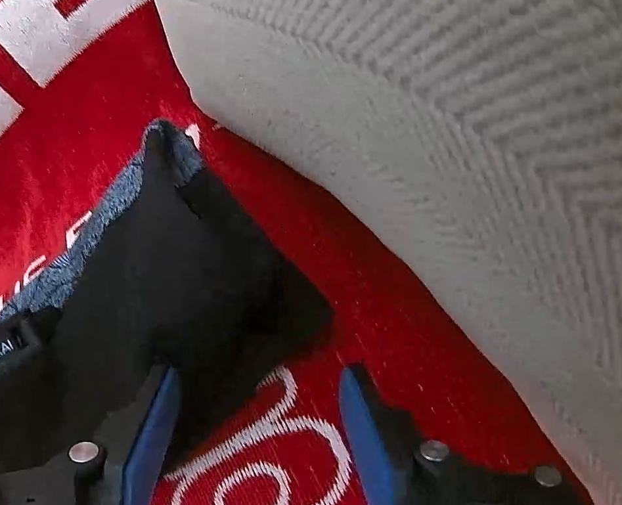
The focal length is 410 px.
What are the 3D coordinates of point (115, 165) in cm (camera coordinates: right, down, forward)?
(-12.9, -6.0, 24.4)

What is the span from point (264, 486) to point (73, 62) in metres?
0.267

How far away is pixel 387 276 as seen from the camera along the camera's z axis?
0.557 feet

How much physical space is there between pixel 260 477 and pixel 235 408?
0.031 metres

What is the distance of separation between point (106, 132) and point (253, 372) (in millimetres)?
195

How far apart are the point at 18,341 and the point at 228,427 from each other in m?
0.098

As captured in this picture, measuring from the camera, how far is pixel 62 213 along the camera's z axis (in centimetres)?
24.3

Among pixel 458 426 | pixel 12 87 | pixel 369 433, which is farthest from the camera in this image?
pixel 12 87

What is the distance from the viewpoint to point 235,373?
15.6cm

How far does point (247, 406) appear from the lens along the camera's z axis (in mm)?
158

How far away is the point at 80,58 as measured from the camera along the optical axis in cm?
21.0

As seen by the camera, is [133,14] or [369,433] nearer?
[369,433]

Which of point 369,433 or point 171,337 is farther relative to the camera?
point 171,337

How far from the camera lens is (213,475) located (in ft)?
0.484

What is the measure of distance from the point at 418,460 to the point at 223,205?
0.128m

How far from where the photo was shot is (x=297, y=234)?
0.188 meters

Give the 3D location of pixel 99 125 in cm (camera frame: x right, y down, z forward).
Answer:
(-14.1, -8.9, 23.8)

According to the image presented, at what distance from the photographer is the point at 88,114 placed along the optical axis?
9.14 inches

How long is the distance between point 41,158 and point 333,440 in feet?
0.843

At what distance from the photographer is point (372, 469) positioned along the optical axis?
0.074m

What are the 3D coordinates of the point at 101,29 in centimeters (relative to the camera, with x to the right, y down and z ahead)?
(-13.0, -14.8, 20.7)

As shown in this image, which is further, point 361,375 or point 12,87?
point 12,87

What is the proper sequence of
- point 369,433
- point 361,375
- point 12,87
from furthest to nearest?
point 12,87 → point 361,375 → point 369,433
